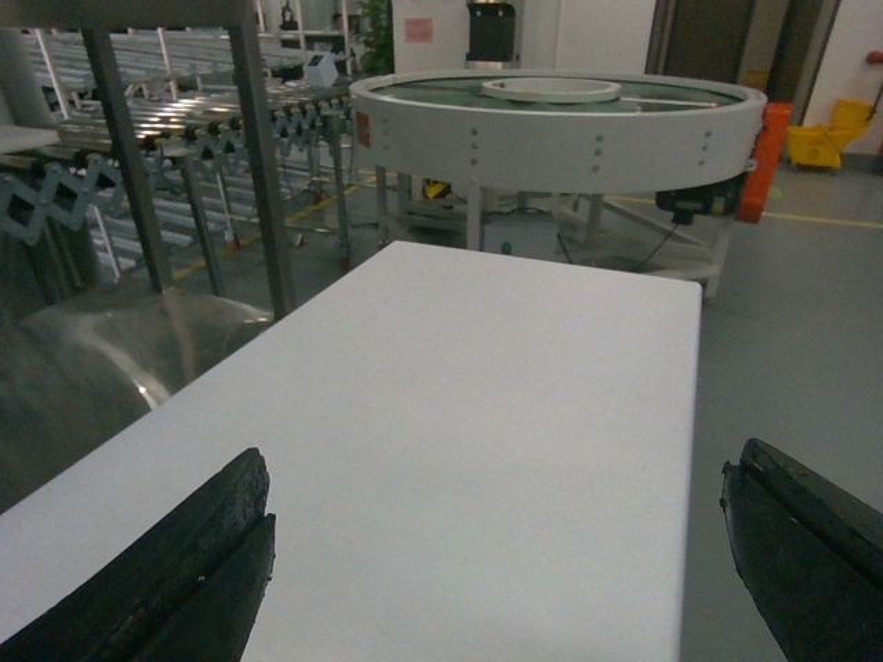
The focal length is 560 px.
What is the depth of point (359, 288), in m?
0.801
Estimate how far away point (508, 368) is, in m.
0.622
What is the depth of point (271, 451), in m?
0.499
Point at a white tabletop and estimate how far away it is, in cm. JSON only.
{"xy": [469, 400], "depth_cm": 56.8}
